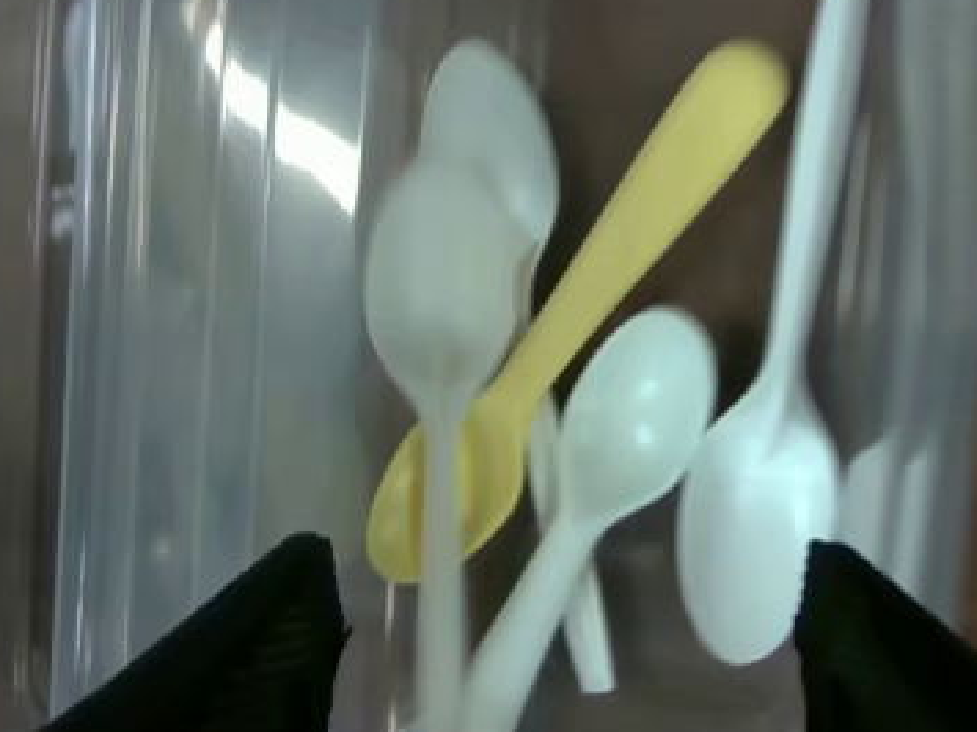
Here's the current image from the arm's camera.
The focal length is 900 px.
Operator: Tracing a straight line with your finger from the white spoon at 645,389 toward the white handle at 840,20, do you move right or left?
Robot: right
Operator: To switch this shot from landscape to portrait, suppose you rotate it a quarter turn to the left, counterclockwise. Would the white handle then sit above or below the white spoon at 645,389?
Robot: above
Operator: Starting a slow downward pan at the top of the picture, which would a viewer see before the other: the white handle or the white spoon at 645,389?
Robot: the white handle
